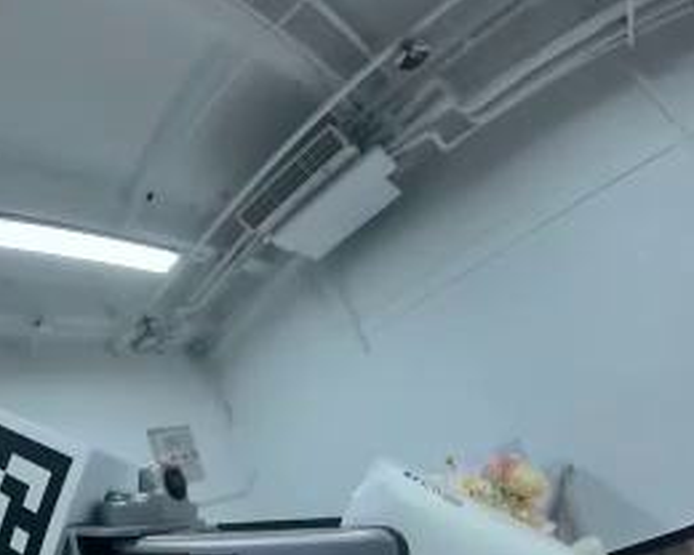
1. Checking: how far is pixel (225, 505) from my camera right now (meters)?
~3.05 m
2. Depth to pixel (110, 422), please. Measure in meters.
~2.79 m
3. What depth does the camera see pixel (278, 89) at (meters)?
~2.53 m
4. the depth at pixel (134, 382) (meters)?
~3.18 m
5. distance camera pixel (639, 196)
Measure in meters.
~2.11 m
